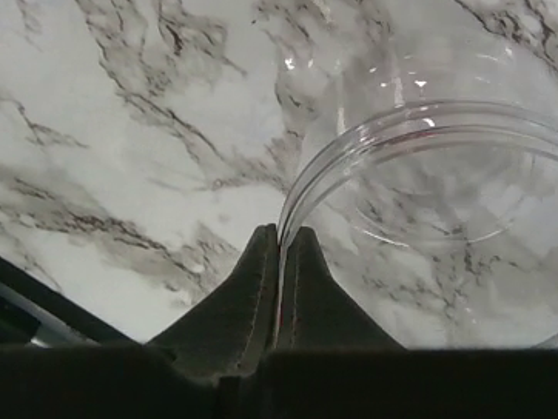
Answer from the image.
**Question:** Please estimate how far the spot at 37,325 lies from the spot at 0,265. Measure in metres.
**Answer:** Roughly 0.039m

**Question:** What is the distance between the spot at 168,222 and the spot at 19,358, measured point to point (metres)?
**Answer:** Roughly 0.198m

**Question:** Depth estimate for the spot at 168,222, please. Measure in metres.
**Answer:** Roughly 0.232m

**Question:** I'm wondering how far the spot at 484,168 is from the spot at 501,165. Measure in metres.
**Answer:** Roughly 0.006m

**Question:** Figure out whether the spot at 484,168 or the spot at 19,358 is nearer the camera.
**Answer:** The spot at 19,358

**Question:** How far is the spot at 0,265 from where the picture was taken (metres)?
**Answer:** Roughly 0.250m

**Question:** what is distance of the spot at 37,325 to the camera
Measure in metres.
**Answer:** Roughly 0.276m

**Question:** depth from camera for the spot at 25,264
Measure in metres.
**Answer:** Roughly 0.247m

